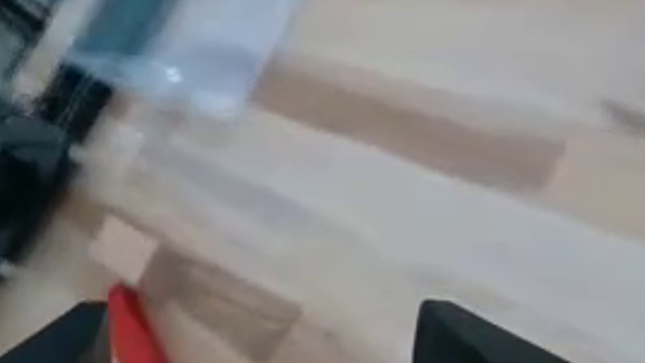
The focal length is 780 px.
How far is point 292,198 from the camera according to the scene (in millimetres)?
452

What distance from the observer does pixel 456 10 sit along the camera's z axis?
1.458 feet

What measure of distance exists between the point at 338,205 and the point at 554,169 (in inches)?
4.48

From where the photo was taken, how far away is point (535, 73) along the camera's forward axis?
39.6 cm

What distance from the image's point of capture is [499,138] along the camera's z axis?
1.285ft

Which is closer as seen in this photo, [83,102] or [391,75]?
[391,75]

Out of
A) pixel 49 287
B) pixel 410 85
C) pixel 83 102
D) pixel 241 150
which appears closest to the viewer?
pixel 410 85

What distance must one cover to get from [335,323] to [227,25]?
0.262 m

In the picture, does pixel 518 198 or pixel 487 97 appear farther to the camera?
pixel 487 97

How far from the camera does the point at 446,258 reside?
0.377 meters

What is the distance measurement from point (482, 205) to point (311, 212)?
9.9cm

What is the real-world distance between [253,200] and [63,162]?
20.6 cm

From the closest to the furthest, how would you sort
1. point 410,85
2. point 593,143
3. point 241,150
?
point 593,143 < point 410,85 < point 241,150

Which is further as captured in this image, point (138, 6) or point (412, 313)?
point (138, 6)

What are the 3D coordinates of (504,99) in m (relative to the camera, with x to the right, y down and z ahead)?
(0.085, -0.039, 0.399)

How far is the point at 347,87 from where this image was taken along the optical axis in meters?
0.467

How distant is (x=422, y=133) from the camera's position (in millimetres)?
418

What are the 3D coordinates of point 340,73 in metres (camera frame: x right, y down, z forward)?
(0.009, -0.064, 0.476)

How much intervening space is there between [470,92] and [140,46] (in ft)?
1.020

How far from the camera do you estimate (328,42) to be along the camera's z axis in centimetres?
49.5

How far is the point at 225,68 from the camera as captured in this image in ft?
1.782

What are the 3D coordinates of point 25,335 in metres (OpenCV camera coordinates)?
(-0.218, 0.113, 0.546)

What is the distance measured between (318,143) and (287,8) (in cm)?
12.2
